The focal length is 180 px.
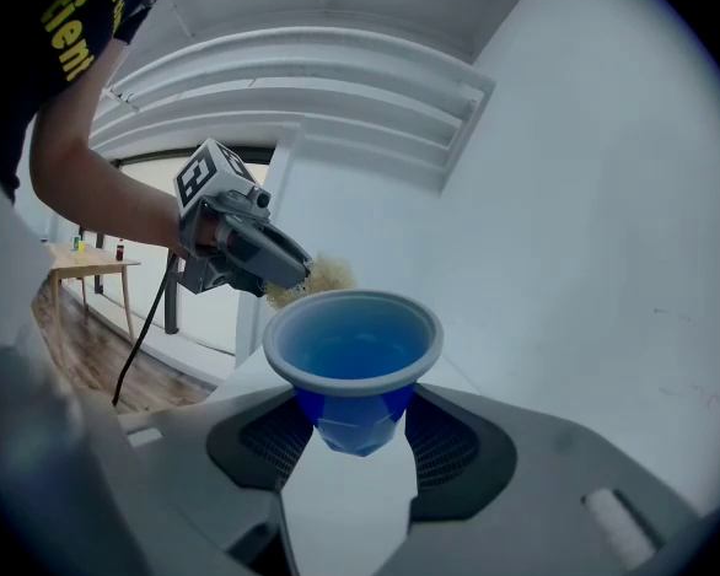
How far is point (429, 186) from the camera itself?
103.6 centimetres

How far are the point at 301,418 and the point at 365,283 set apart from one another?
3.288 feet

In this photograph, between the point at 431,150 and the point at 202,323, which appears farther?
the point at 202,323

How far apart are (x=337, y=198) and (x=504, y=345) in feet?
3.451

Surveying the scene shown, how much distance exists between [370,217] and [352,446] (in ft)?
3.544

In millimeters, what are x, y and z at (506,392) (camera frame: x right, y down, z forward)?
(360, 256, 344)

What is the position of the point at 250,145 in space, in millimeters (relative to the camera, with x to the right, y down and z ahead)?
(-883, -1148, 1139)

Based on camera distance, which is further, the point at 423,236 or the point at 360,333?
the point at 423,236

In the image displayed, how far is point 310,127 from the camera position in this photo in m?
0.956

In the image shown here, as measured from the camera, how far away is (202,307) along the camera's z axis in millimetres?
1246

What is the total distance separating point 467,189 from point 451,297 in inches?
20.13

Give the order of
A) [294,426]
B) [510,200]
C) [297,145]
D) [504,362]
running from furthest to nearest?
1. [297,145]
2. [510,200]
3. [504,362]
4. [294,426]

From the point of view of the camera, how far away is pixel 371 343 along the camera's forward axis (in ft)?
0.316

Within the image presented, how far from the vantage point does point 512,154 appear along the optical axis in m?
0.437

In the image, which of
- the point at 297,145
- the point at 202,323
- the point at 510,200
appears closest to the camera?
the point at 510,200

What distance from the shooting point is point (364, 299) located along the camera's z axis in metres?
0.095

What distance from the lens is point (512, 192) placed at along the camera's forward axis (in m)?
0.447

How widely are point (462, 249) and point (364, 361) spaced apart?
0.767 meters

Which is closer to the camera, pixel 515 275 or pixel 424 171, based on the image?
pixel 515 275

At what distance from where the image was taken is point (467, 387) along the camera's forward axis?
1.467 ft

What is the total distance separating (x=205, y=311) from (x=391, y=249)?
4.957 ft

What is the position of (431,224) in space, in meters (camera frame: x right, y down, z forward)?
(0.439, -0.393, 1.057)

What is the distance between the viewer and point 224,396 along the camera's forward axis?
243 mm
